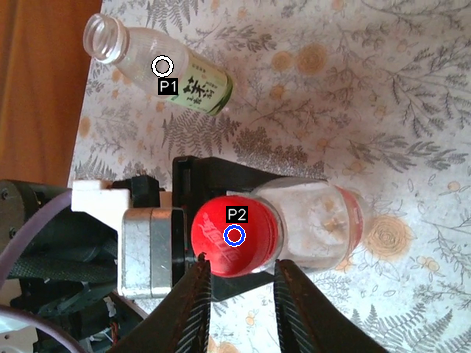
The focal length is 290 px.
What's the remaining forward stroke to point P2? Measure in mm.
14mm
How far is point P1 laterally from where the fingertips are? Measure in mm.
Left: 77mm
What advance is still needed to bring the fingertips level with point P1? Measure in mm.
234mm
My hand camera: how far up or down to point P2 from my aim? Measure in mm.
Up: 5mm
